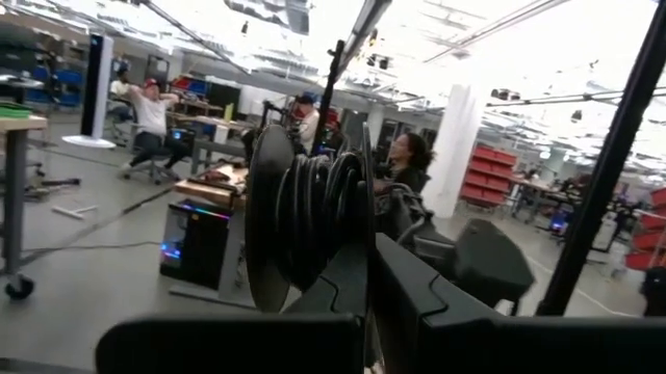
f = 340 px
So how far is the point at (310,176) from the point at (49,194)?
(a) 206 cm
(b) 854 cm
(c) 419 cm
(c)
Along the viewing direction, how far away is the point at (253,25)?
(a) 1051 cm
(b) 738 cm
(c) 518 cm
(c)
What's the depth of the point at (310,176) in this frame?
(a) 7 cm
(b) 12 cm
(b)
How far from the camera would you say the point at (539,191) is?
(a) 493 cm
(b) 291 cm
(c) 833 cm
(a)
